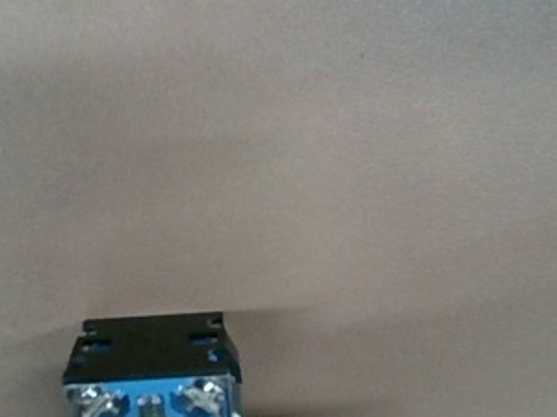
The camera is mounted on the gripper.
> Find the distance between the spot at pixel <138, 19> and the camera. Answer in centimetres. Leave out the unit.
14.2
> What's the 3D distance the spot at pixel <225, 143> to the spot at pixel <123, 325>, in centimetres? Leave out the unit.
4.7
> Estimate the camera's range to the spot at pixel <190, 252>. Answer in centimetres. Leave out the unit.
15.8
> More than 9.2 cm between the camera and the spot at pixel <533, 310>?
yes
